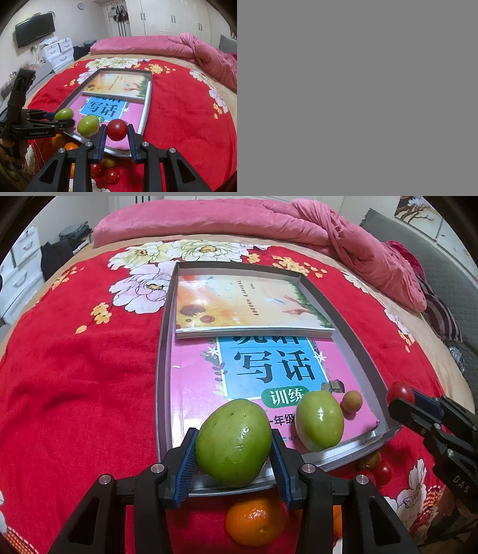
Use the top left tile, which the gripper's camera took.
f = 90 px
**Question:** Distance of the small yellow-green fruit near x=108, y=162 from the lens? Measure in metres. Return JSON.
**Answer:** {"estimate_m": 0.128}

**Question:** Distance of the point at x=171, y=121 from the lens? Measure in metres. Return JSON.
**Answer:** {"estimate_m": 0.177}

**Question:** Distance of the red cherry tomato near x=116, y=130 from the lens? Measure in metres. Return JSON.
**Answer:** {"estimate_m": 0.107}

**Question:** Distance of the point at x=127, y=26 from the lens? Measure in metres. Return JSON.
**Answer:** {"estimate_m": 2.265}

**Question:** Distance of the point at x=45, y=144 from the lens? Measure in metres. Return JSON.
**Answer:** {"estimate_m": 0.168}

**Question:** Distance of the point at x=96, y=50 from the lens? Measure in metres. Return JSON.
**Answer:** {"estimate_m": 0.722}

